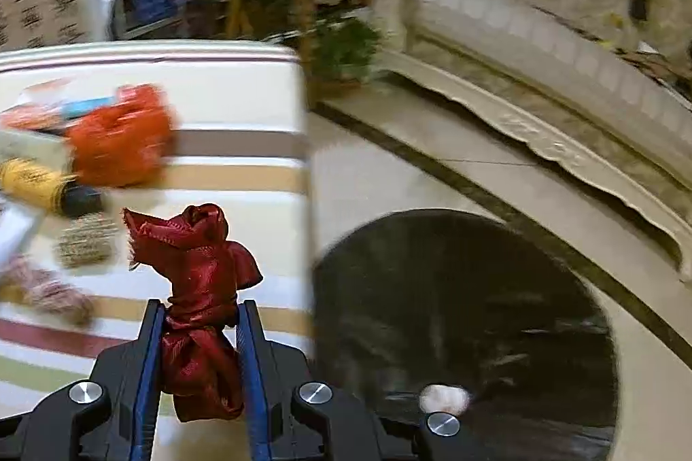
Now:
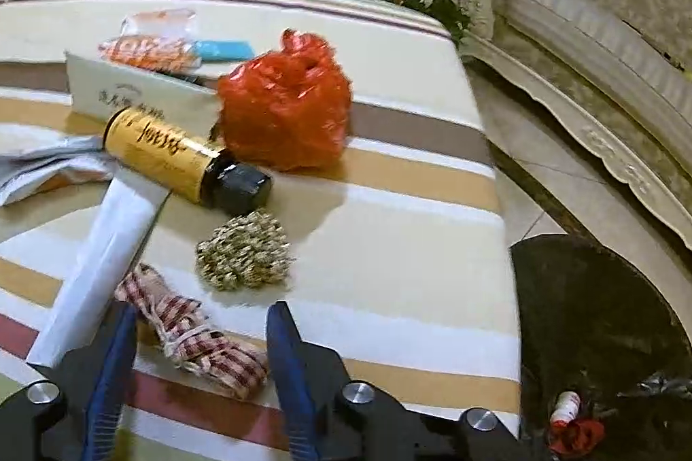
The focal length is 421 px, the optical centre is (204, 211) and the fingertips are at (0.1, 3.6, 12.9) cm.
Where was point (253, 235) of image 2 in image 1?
[84, 230]
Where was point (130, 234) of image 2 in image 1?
[14, 239]
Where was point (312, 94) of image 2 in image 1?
[128, 131]
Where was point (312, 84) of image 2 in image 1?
[128, 124]
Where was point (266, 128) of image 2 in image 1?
[97, 159]
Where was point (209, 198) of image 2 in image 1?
[64, 210]
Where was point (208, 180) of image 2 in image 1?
[62, 199]
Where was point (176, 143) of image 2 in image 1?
[40, 179]
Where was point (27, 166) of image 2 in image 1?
out of view
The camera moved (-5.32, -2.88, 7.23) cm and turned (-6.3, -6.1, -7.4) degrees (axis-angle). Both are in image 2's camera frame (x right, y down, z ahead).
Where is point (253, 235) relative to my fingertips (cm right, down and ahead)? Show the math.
In image 1: (84, 230)
Lens distortion: small
Corrected for the turn = (84, 230) rotated by (6.3, 6.1, 7.4) degrees = (132, 171)
Shift in x = 132 - 253 = -121 px
Pixels from centre = 132 - 204 = -72 px
Depth = (focal length * move right - pixels from centre * move ahead) / shift = (421 * (-5.32) - (-72) * 7.23) / (-121) = (-2239.72 - (-520.56)) / (-121) = -1719.16 / (-121) = 14.2 cm
Right of the camera = (x - centre x) * depth / focal length = (253 - 204) * 14.2 / 421 = 1.7 cm
Down from the camera = (y - centre y) * depth / focal length = (235 - 211) * 14.2 / 421 = 0.8 cm
Offset = (right, down, depth) - fingertips = (1.7, 0.8, 14.2) - (0.1, 3.6, 12.9) = (1.6, -2.8, 1.3) cm
Would the fingertips close on that exact spot? no
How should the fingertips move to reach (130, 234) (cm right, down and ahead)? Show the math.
In image 1: (14, 239)
Lens distortion: too large to triangulate
Estimated depth ~ 15.2 cm
Right of the camera = (x - centre x) * depth / focal length = (130 - 204) * 15.2 / 421 = -2.7 cm
Down from the camera = (y - centre y) * depth / focal length = (234 - 211) * 15.2 / 421 = 0.8 cm
Offset = (right, down, depth) - fingertips = (-2.7, 0.8, 15.2) - (0.1, 3.6, 12.9) = (-2.8, -2.8, 2.3) cm
Would the fingertips close on that exact spot? no
